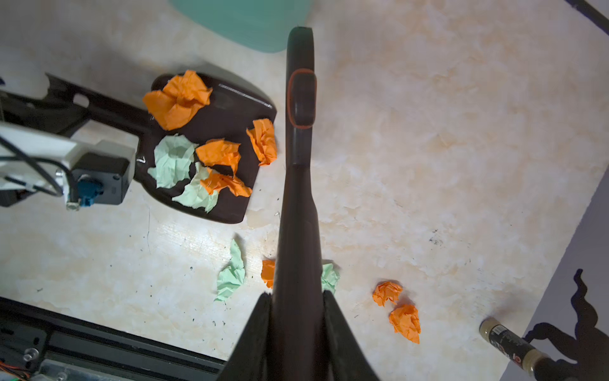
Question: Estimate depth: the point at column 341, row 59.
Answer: 30.1 centimeters

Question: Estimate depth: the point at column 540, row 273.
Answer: 39.4 centimeters

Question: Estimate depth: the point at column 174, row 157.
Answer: 26.5 centimeters

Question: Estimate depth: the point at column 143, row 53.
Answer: 27.0 centimeters

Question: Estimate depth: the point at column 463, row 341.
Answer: 39.0 centimeters

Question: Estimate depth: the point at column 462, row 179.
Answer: 35.0 centimeters

